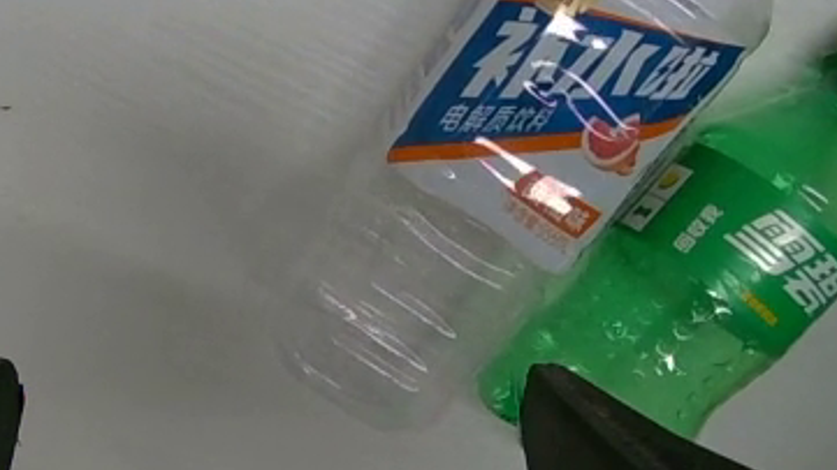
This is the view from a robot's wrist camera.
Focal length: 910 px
**On the horizontal interval spanning the centers of the green bottle at pixel (x=757, y=230) and the labelled bottle at pixel (x=622, y=5), which end, right or left, is the labelled bottle at pixel (x=622, y=5) at?
(A) right
(B) left**
B

**Which half, top or bottom, does the labelled bottle at pixel (x=622, y=5) occupy after the frame is given a three-quarter turn anticlockwise?
(A) top
(B) bottom**
B

**If y grows downward from the top of the photo, does the green bottle at pixel (x=757, y=230) have a bigger y than the labelled bottle at pixel (x=622, y=5)?
(A) no
(B) yes**
B

